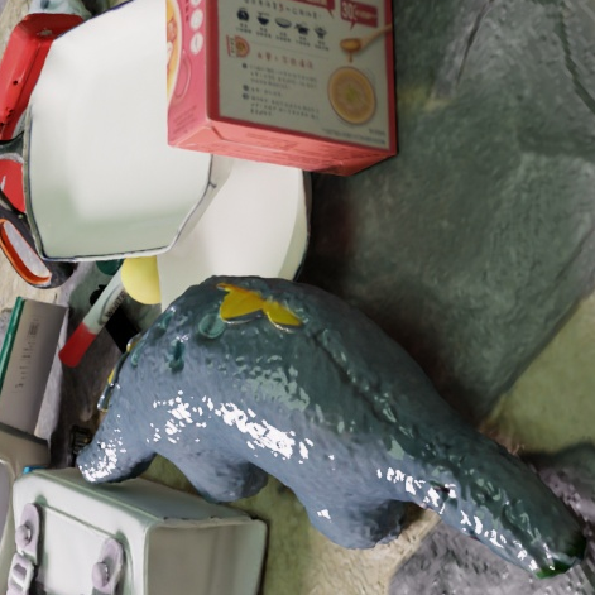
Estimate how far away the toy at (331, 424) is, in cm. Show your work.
Edge pixels: (103, 402), (582, 524)
True size ≈ 24.8 cm
Size in pixels = sqrt((582 - 103)^2 + (524 - 402)^2) = 494 px
Focal length ≈ 1160 px
Distance = focal length * true size / size in pixels = 1160 * 24.8 / 494 = 58.2 cm
